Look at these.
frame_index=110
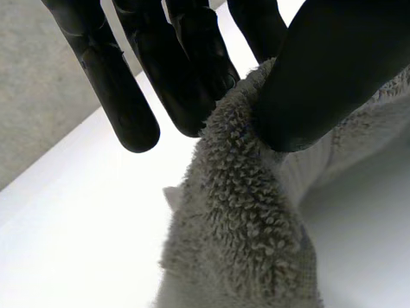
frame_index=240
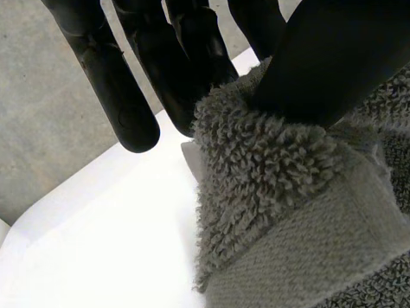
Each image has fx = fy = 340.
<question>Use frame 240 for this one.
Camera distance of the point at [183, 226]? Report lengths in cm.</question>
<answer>27.9</answer>
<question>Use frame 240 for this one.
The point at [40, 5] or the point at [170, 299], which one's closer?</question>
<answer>point at [170, 299]</answer>
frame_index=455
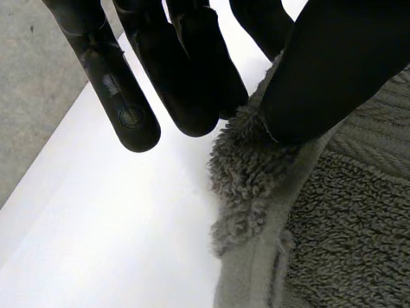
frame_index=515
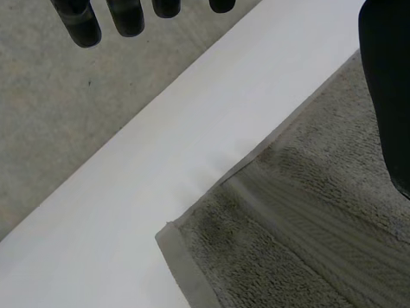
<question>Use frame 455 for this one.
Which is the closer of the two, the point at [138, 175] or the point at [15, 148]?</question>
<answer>point at [138, 175]</answer>
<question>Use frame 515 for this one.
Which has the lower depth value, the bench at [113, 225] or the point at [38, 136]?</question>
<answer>bench at [113, 225]</answer>
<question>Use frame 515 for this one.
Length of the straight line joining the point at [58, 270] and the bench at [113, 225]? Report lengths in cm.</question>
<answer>8.8</answer>
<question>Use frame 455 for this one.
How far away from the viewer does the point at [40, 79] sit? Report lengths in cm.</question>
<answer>51.0</answer>
